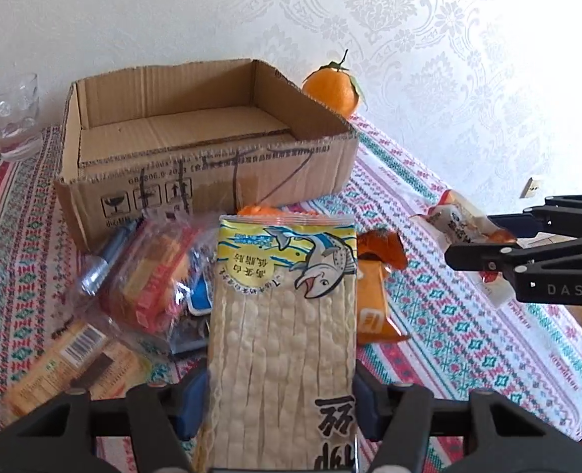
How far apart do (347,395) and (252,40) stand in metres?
0.51

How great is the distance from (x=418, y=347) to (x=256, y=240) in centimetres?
14.9

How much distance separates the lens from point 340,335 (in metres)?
0.14

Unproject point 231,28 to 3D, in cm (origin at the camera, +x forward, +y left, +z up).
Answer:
(47.3, 8.1, 29.8)

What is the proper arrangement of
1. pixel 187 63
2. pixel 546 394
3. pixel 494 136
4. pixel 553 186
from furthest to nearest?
pixel 553 186
pixel 494 136
pixel 187 63
pixel 546 394

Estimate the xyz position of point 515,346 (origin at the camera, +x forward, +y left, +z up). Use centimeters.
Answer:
(25.2, -18.0, -8.2)

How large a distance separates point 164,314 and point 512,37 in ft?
2.95

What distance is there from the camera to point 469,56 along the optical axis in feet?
2.17

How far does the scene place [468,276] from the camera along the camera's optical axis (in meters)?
0.31

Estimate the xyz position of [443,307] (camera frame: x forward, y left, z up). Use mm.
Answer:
(276, -121, -54)

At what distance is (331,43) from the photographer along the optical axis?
547 millimetres

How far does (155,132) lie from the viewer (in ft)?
1.39

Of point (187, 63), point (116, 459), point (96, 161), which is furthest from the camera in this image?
point (187, 63)

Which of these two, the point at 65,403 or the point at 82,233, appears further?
the point at 82,233

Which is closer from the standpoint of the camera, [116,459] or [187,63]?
[116,459]

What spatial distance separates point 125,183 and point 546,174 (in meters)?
1.34

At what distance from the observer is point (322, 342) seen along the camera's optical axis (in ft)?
0.45

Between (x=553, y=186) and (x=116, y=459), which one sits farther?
(x=553, y=186)

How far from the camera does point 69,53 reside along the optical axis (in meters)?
0.39

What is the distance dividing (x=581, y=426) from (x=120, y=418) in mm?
316

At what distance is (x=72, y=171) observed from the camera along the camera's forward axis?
287mm

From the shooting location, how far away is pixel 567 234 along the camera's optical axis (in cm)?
21.8

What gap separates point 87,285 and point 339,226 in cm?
15.0
